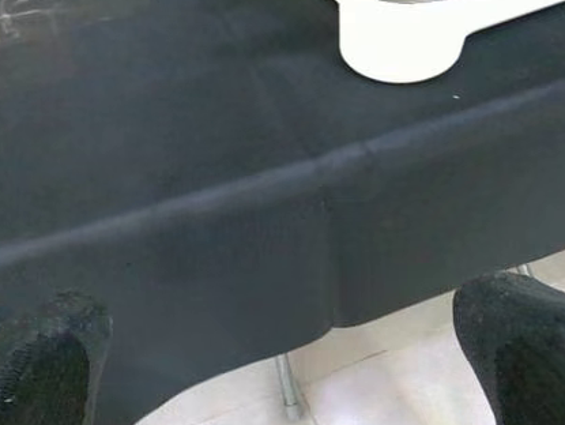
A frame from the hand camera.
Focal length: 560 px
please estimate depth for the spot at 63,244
Roughly 27.0 cm.
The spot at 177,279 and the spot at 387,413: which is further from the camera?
The spot at 387,413.
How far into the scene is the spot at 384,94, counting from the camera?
Roughly 31.4 cm.
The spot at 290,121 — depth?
Roughly 30.7 cm.
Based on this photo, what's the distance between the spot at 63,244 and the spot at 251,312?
Roughly 11.2 cm.
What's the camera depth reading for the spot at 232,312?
Roughly 31.6 cm.
